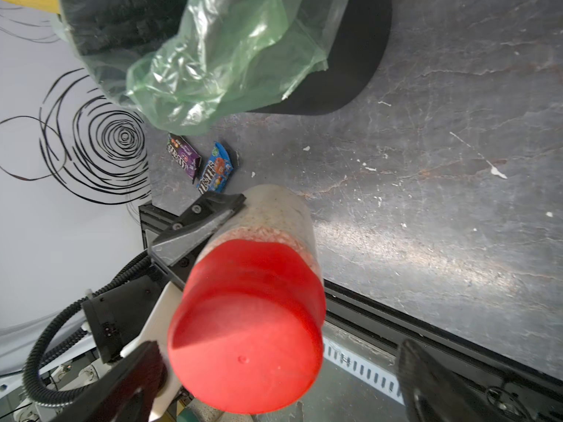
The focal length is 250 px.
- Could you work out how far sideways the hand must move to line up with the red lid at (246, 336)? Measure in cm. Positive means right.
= -1.3
